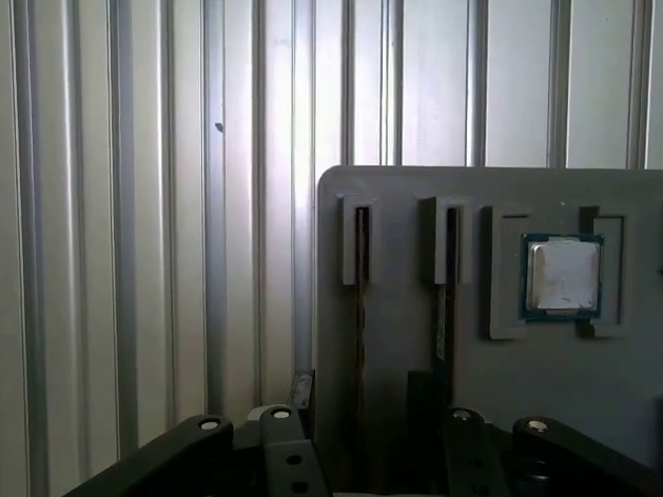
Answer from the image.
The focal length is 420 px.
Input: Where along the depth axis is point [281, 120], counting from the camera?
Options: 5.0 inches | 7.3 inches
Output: 7.3 inches
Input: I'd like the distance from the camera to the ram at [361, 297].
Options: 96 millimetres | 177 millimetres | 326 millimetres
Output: 177 millimetres
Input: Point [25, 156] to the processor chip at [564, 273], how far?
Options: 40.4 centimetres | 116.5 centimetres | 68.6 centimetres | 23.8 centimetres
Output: 23.8 centimetres
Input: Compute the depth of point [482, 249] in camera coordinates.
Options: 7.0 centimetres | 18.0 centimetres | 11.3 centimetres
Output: 18.0 centimetres
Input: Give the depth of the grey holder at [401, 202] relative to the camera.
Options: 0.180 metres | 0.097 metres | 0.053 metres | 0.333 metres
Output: 0.180 metres
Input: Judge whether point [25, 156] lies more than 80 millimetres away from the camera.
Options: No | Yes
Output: Yes
